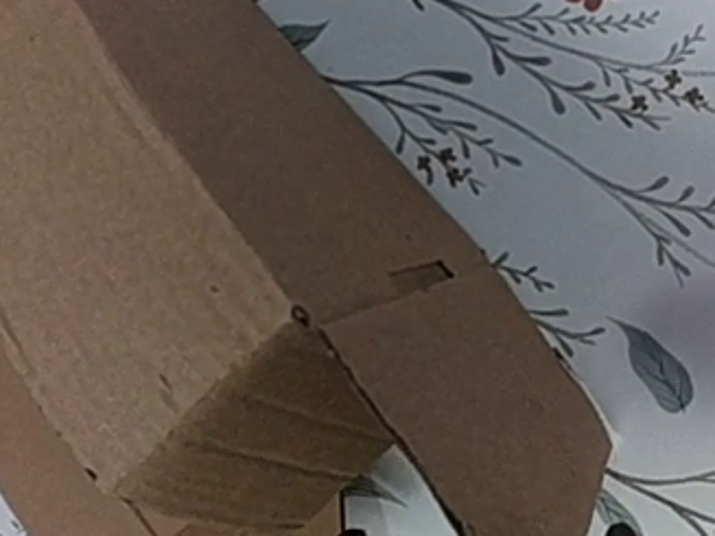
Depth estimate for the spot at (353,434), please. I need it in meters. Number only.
0.122
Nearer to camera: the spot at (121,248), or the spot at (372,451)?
spot at (121,248)
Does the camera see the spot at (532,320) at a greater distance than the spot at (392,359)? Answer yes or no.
yes
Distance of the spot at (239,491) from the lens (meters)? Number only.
0.120
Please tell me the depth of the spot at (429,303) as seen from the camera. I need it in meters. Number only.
0.134
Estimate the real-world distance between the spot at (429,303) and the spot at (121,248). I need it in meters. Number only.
0.056
